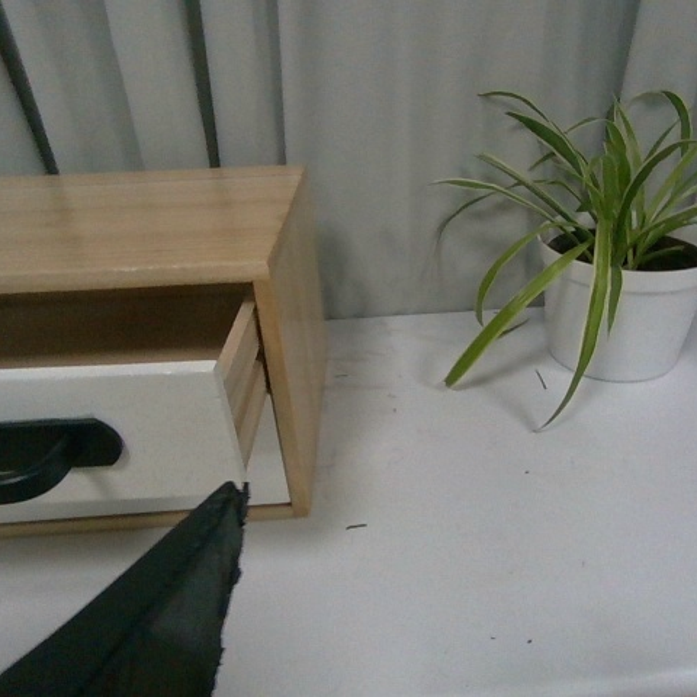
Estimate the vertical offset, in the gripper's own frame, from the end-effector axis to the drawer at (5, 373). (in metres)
down 0.075
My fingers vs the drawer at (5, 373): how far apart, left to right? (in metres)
left 0.199
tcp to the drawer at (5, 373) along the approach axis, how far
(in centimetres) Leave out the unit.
15.6
